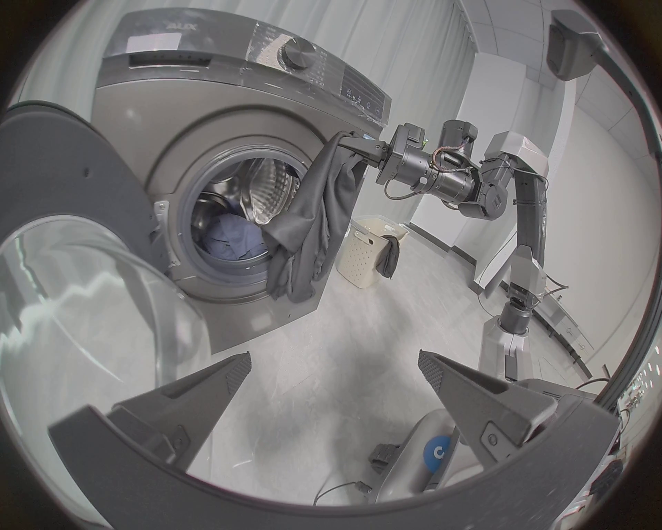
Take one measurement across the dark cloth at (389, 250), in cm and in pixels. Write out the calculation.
Physical span ~ 21.1 cm
Edges: (383, 276), (394, 236)
Span in pixels = sqrt((394 - 383)**2 + (276 - 236)**2) = 41 px
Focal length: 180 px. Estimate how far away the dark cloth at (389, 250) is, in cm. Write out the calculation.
Depth = focal length * physical span / span in pixels = 180 * 21.1 / 41 = 92.6 cm
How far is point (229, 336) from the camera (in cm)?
50.4
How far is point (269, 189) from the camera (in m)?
0.622
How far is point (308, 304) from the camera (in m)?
0.718
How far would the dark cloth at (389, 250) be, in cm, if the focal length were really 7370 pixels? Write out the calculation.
Depth = focal length * physical span / span in pixels = 7370 * 21.1 / 41 = 3792.9 cm
